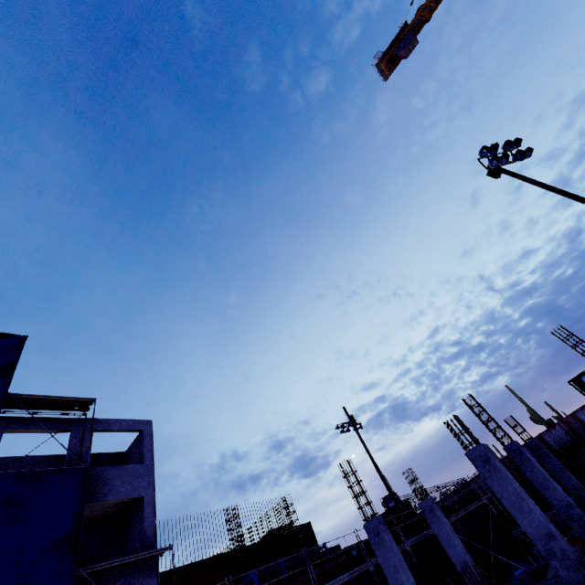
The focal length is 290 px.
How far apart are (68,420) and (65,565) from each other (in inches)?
298

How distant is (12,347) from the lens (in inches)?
647

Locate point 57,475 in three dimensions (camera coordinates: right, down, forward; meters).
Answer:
(-10.93, 8.51, 13.58)

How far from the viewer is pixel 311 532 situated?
93.4 ft

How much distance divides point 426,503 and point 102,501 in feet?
54.3

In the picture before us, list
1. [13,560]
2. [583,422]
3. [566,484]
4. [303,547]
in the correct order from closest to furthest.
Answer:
[13,560]
[566,484]
[303,547]
[583,422]

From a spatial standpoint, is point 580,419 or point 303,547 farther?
point 580,419

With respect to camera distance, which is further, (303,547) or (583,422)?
(583,422)

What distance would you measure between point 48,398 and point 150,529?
8.95 meters

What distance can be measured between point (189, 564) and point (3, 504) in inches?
369

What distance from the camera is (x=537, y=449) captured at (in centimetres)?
1575

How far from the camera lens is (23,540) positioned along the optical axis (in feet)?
37.6

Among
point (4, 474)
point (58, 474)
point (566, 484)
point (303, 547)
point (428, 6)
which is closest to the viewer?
point (4, 474)

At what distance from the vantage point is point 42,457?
60.2 ft

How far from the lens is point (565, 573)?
24.6 ft

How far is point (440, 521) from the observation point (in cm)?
1373

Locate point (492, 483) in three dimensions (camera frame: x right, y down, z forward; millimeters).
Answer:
(6167, 5913, 9031)

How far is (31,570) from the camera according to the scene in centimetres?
1104

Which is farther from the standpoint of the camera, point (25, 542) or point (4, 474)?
point (4, 474)

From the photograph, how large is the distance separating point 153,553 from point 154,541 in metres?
2.10

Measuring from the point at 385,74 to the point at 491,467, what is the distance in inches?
2175

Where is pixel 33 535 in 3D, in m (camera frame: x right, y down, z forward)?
(-10.40, 9.74, 11.73)

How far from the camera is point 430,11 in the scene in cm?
4309
